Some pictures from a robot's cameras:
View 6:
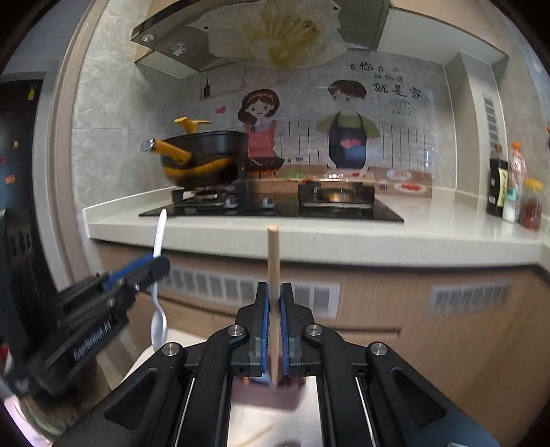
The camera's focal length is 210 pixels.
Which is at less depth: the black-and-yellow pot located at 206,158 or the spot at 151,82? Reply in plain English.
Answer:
That's the black-and-yellow pot located at 206,158.
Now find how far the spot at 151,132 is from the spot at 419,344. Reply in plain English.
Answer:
Around 1.230 m, point to point.
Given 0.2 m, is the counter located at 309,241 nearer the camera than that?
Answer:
No.
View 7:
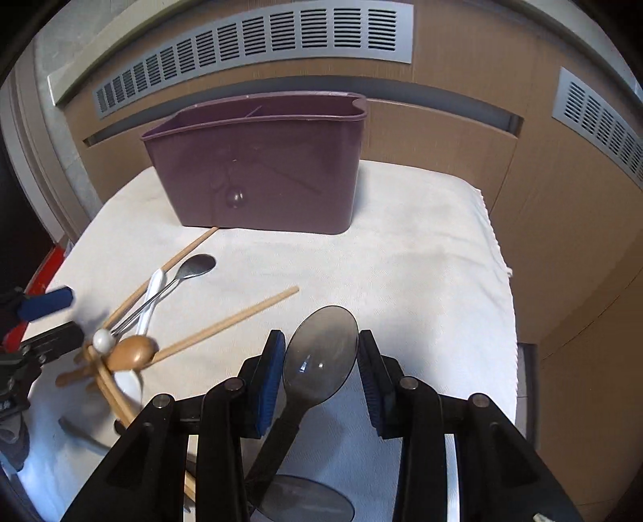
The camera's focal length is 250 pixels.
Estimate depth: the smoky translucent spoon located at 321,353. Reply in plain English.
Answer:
That's 0.115 m.
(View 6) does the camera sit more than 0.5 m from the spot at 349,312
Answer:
No.
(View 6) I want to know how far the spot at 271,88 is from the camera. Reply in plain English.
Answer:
0.789 m.
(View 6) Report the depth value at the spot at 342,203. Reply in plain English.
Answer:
About 0.525 m from the camera.
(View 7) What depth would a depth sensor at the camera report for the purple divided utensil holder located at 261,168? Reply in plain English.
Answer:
The camera is 0.167 m from the purple divided utensil holder located at 261,168.
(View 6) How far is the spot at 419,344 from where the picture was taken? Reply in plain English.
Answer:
Around 0.356 m.
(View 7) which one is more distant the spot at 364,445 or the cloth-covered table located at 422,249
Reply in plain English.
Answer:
My answer is the cloth-covered table located at 422,249.
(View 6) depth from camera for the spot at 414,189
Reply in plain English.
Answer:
About 0.744 m from the camera.
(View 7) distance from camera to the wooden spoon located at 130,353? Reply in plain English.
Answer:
It's about 0.133 m away.
